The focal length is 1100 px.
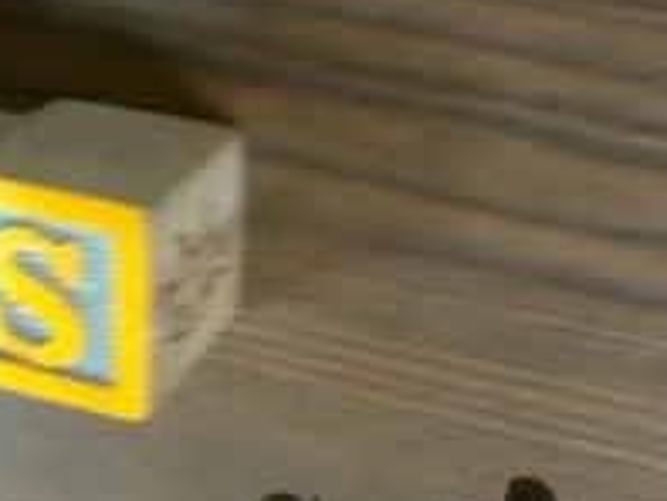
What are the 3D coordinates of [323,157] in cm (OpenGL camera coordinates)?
(-0.1, 1.3, -15.2)

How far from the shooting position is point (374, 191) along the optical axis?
152 mm

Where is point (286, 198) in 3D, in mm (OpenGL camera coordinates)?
(-7, 8, -156)

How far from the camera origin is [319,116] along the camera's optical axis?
149 mm

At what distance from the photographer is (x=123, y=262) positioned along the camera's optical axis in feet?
0.433

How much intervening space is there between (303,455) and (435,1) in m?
0.075

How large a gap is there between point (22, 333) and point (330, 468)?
56 millimetres

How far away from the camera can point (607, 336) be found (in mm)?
150

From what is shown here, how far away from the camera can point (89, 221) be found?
0.131 m

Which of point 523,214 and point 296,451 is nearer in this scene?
point 523,214

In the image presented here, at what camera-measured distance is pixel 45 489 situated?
19.4 cm

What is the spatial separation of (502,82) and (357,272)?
0.116ft

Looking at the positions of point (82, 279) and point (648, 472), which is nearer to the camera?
point (82, 279)

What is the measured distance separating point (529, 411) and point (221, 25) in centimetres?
6.9

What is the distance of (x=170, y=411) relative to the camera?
0.179 metres

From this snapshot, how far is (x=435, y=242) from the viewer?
5.98 inches

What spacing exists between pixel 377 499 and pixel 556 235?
0.053 m

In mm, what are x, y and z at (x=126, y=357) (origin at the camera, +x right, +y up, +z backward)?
(-26, -13, -138)

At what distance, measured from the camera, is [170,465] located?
0.183 metres
